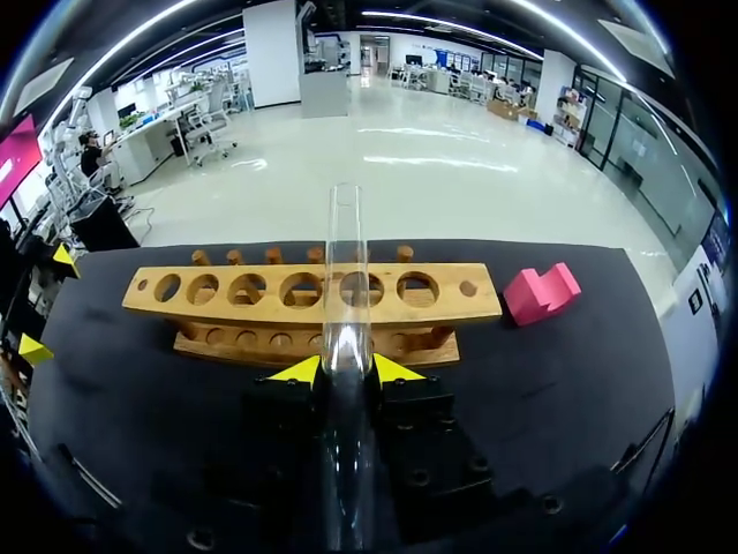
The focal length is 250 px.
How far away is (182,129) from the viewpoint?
7.194 feet

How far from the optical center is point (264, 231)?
1.485 metres

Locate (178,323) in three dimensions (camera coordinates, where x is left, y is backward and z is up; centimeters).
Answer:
(14.2, -15.6, -4.4)

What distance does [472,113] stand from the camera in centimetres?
377.9

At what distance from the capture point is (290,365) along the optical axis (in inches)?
6.56

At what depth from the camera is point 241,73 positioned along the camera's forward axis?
328.1cm

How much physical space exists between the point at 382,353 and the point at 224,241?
1.543 meters

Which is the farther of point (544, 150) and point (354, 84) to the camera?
point (354, 84)

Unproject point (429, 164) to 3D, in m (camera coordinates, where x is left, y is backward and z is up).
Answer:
(-0.732, -2.142, 1.018)

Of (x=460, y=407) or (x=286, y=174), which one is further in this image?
(x=286, y=174)

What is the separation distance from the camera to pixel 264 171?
6.632 ft

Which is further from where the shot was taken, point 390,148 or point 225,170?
point 390,148

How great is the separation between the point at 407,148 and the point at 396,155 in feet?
0.879

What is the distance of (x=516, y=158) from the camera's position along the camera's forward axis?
8.305 feet

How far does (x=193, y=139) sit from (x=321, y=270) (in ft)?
10.009

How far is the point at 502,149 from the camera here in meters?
2.684

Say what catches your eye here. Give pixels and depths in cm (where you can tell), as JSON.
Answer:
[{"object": "clear glass test tube", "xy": [345, 289]}, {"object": "small pink block", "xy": [541, 291], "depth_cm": 17.2}, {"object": "light wooden test tube rack", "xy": [230, 293], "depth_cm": 11.9}]

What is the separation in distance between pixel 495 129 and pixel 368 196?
3.431 meters
